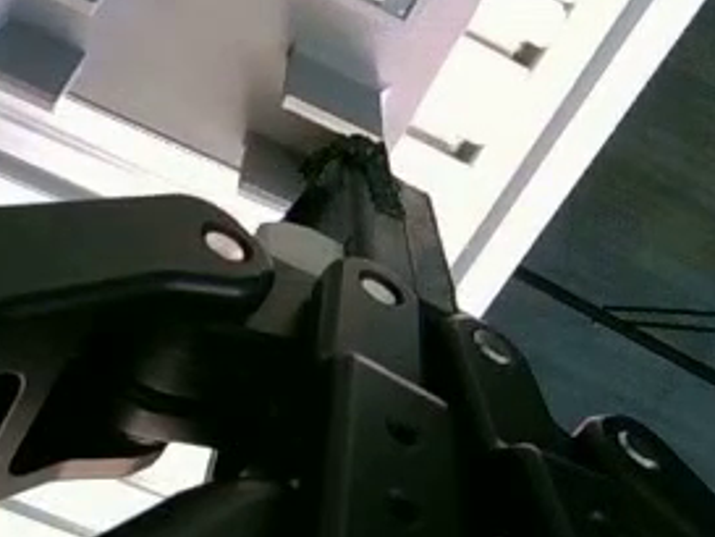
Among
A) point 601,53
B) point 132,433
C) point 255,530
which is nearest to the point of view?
point 255,530

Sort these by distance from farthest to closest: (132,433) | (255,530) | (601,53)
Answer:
(601,53)
(132,433)
(255,530)

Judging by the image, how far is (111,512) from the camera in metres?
0.46

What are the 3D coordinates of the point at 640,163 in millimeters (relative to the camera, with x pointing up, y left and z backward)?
(129, -347, -1303)

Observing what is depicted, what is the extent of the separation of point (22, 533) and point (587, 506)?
0.41m

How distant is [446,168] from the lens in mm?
375

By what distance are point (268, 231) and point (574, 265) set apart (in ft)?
4.19

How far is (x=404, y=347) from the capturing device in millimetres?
116

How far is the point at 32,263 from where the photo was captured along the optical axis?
97 mm

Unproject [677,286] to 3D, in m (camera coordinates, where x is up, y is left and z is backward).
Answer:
(-0.025, -0.422, -1.401)

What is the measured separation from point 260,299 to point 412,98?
0.25m

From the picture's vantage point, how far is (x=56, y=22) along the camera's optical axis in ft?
1.10

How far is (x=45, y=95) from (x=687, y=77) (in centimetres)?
106.9

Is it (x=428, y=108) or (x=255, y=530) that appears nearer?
(x=255, y=530)

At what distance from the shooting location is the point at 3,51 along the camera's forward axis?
0.32 m

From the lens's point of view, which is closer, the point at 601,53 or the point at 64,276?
the point at 64,276

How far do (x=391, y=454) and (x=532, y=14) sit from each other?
0.28 metres

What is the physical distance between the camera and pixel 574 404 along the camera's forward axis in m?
1.48

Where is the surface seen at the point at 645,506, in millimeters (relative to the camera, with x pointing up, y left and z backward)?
(-26, -31, -114)

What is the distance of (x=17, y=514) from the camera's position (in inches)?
17.98

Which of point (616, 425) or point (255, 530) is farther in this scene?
point (616, 425)

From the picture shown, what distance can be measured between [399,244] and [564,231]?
1.23 metres

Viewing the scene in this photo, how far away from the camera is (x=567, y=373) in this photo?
145.4cm
